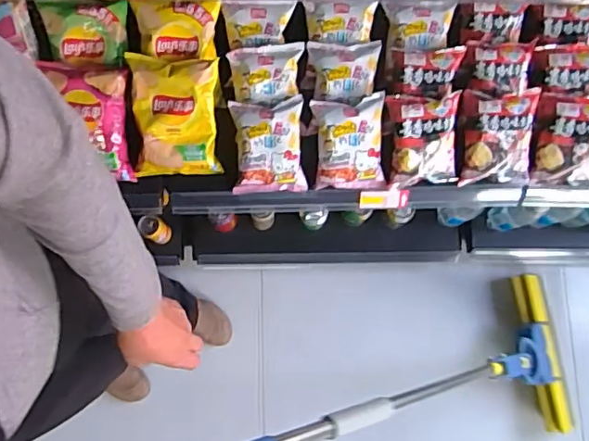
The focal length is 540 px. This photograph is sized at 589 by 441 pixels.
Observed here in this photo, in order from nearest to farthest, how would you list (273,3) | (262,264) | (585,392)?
(273,3) < (262,264) < (585,392)

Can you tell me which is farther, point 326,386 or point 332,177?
point 326,386

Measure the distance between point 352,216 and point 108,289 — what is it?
2.642ft

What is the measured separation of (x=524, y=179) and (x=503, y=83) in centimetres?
18.1

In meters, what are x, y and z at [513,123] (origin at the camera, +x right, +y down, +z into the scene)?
(0.385, -0.171, 0.976)

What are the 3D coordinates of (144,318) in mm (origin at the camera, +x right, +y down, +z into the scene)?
(-152, 99, 544)

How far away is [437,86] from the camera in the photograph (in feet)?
3.262

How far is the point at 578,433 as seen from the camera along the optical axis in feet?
4.441

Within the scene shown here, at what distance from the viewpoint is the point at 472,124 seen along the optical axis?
0.995m

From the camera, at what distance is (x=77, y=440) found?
4.084ft

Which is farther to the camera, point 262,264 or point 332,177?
point 262,264

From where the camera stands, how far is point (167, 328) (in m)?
0.601

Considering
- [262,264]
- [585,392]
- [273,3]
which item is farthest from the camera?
[585,392]

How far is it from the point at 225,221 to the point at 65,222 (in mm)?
815

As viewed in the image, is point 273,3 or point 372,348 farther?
point 372,348

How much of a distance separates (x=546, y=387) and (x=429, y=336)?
284 millimetres

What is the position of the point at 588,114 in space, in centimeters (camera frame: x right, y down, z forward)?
(51.8, -18.7, 98.2)

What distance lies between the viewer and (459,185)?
1032 mm

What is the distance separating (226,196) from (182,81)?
22.5 cm

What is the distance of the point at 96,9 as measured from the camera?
3.088ft

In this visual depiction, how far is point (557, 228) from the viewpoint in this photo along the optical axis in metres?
1.338

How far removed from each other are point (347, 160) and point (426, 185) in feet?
0.525

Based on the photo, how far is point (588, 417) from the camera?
152.0cm
